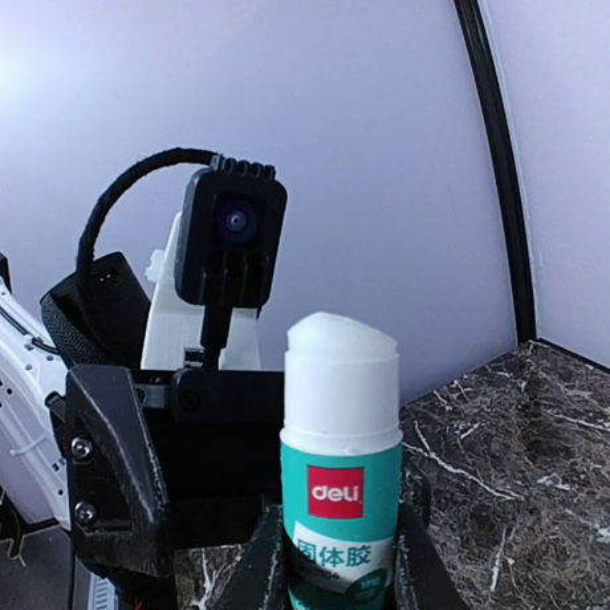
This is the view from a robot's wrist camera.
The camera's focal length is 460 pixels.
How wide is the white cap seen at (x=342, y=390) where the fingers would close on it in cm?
2.0 centimetres
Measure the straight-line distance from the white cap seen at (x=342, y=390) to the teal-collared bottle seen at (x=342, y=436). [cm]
0.8 centimetres
